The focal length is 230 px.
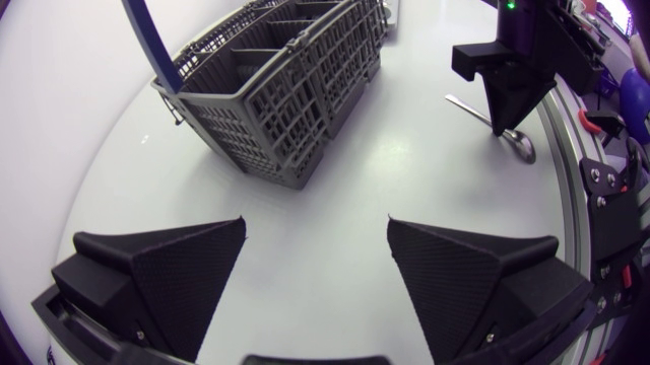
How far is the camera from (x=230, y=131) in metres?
0.154

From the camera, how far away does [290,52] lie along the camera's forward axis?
0.130m

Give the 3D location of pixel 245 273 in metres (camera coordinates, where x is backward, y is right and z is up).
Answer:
(-0.177, -0.061, -0.093)

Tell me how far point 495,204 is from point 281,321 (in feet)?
0.667

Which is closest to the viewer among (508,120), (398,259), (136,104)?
(398,259)

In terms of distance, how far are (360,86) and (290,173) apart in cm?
12.9

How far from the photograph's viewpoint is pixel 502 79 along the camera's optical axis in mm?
120

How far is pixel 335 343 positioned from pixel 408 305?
6.0cm

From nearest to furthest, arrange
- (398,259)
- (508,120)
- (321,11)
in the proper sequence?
(398,259) < (508,120) < (321,11)

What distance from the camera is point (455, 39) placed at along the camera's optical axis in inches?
11.45

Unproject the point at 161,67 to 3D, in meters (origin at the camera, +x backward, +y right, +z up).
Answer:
(-0.118, -0.102, 0.065)

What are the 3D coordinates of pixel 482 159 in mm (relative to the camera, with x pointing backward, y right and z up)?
(-179, 160, 5)

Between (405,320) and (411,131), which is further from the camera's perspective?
(411,131)

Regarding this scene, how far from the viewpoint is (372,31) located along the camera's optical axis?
0.208 metres

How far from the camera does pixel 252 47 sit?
0.185 metres

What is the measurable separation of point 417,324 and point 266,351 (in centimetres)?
11.8

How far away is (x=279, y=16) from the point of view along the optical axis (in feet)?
0.642

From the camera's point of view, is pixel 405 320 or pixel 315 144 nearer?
pixel 405 320

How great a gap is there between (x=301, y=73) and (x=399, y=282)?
0.539ft

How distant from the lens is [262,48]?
0.195 metres

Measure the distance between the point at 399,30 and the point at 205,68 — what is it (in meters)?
0.328

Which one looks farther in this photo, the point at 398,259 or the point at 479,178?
the point at 479,178

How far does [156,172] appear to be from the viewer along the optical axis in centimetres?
28.0
